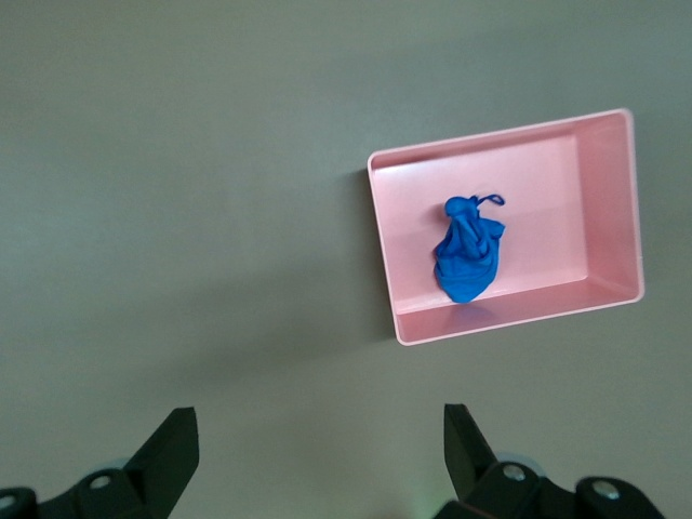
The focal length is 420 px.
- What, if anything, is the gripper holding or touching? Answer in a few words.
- Nothing; it's empty.
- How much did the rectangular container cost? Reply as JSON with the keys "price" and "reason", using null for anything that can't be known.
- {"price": null, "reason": "The photo shows no price, so I can't tell what the container cost."}
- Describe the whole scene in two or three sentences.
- A pink rectangular bin sits on a plain grey-green surface, with a small blue drawstring pouch or similar bundle inside it. Two black gripper fingers reach in from the bottom edge of the view, apart from each other and away from the bin.
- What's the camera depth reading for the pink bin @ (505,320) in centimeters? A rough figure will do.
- About 54 centimetres from the camera.
